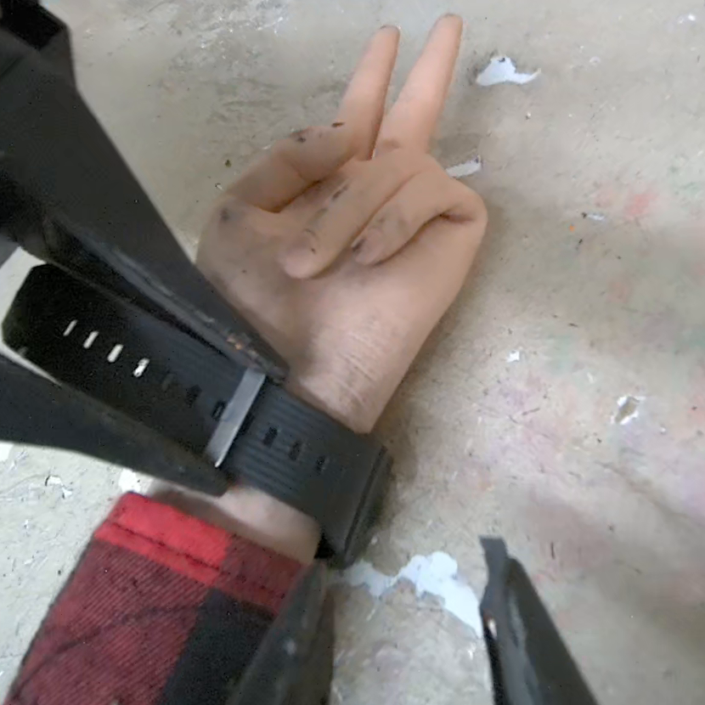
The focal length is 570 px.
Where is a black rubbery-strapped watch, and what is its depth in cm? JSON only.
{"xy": [116, 351], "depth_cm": 13.7}
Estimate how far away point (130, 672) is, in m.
0.11
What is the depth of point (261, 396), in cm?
13.6
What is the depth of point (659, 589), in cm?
14.2
